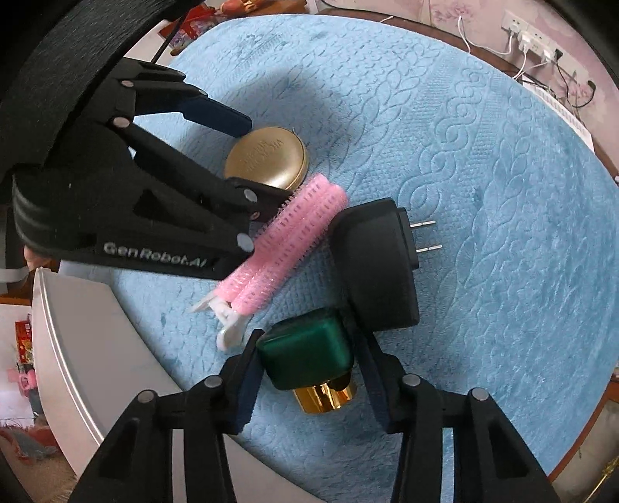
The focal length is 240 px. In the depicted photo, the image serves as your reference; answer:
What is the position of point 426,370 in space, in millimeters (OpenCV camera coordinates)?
(58, 49, 105)

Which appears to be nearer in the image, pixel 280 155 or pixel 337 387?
pixel 337 387

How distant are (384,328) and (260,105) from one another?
17.0 cm

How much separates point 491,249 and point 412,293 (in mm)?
64

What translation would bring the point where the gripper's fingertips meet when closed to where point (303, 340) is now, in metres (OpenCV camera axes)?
(-0.005, -0.011, -0.042)

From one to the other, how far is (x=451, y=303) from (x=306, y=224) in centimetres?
8.2

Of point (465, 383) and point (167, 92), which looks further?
point (465, 383)

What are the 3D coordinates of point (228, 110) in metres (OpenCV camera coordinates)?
(-0.052, -0.099, 0.114)

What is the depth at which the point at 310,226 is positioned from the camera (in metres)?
0.10

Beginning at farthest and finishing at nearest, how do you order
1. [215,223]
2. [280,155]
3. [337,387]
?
[280,155] → [337,387] → [215,223]

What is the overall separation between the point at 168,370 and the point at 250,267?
0.360ft

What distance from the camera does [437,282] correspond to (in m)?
0.11

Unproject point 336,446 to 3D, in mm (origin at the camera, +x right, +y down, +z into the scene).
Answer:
(13, 100, 111)

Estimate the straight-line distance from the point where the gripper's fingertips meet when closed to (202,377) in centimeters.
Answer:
7.9

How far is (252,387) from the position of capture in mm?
79

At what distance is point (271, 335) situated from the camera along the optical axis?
94mm

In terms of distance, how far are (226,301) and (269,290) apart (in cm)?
2.3

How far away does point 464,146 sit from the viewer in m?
0.11

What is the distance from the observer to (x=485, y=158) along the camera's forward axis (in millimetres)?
106

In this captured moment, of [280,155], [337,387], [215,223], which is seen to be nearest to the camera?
[215,223]

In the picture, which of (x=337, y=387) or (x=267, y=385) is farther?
(x=267, y=385)

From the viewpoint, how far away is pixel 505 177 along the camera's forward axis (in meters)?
0.10

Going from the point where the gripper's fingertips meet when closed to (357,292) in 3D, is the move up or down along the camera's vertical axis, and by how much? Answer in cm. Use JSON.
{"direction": "up", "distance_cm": 2.9}

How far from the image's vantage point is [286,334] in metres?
0.09

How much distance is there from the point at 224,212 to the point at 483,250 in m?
0.12

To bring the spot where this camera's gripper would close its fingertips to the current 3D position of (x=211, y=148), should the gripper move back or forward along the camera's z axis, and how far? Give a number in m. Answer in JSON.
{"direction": "forward", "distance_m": 0.019}

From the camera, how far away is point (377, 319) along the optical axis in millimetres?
89
